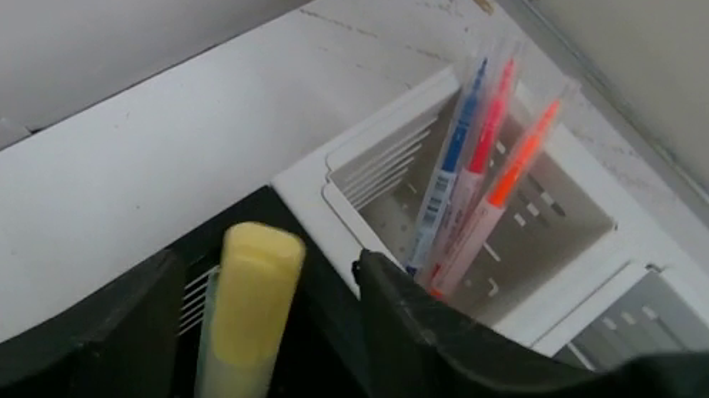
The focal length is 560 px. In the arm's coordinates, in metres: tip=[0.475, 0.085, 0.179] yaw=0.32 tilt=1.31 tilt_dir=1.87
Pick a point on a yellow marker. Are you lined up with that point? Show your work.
Yellow marker: at (248, 305)
Spot straight below the gripper: (266, 280)
Error right in the image ≈ -0.005 m
Error up in the image ≈ -0.007 m
Image right, in the arm's axes = (cos(yaw), sin(yaw)) = (cos(0.32), sin(0.32)) = (0.949, 0.315)
Image up, in the arm's axes = (-sin(yaw), cos(yaw)) = (-0.315, 0.949)
Move = error right × image right + error up × image up = -0.005 × (0.949, 0.315) + (-0.007) × (-0.315, 0.949) = (-0.003, -0.008) m
Goal = tip + move = (0.475, 0.085) + (-0.003, -0.008) = (0.472, 0.077) m
Length of the move = √((-0.003)² + (-0.008)²) = 0.009 m
Lined up (within 0.02 m)? 0.009 < 0.02, so yes
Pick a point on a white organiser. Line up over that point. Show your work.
White organiser: at (578, 263)
Spot straight below the gripper: (266, 280)
Error right in the image ≈ 0.108 m
Error up in the image ≈ 0.012 m
Image right, in the arm's axes = (cos(yaw), sin(yaw)) = (cos(0.32), sin(0.32)) = (0.949, 0.315)
Image up, in the arm's axes = (-sin(yaw), cos(yaw)) = (-0.315, 0.949)
Move = error right × image right + error up × image up = 0.108 × (0.949, 0.315) + 0.012 × (-0.315, 0.949) = (0.099, 0.045) m
Goal = tip + move = (0.475, 0.085) + (0.099, 0.045) = (0.574, 0.130) m
Length of the move = √(0.099² + 0.045²) = 0.109 m
Lined up to begin with (within 0.02 m)? 0.109 ≥ 0.02, so no
